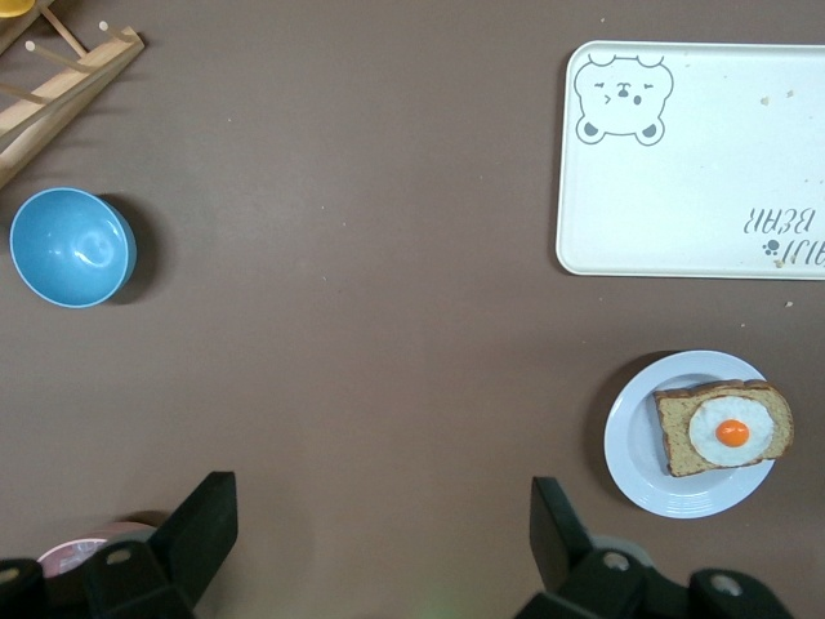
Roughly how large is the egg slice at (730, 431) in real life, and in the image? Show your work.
Real span ≈ 9.6 cm
Opposite edges: (689, 431), (772, 431)
Span in the image = 772 − 689 = 83 px
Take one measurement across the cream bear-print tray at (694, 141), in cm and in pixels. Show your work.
Real span ≈ 26.9 cm
Opposite edges: (690, 276), (695, 44)
Span in the image = √((695 − 690)² + (276 − 44)²) = 232 px
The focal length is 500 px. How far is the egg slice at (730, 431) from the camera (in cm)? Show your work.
Distance from the camera = focal length × real span ÷ span in the image = 500 × 9.6 ÷ 83 = 57.8 cm
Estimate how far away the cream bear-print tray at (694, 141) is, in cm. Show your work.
Distance from the camera = focal length × real span ÷ span in the image = 500 × 26.9 ÷ 232 = 58.0 cm
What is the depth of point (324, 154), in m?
0.595
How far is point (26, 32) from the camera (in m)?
0.579
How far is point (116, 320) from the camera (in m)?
0.628
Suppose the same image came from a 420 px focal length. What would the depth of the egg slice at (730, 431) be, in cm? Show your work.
Distance from the camera = focal length × real span ÷ span in the image = 420 × 9.6 ÷ 83 = 48.6 cm
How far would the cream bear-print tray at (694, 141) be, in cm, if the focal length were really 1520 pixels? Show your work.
Distance from the camera = focal length × real span ÷ span in the image = 1520 × 26.9 ÷ 232 = 176.2 cm
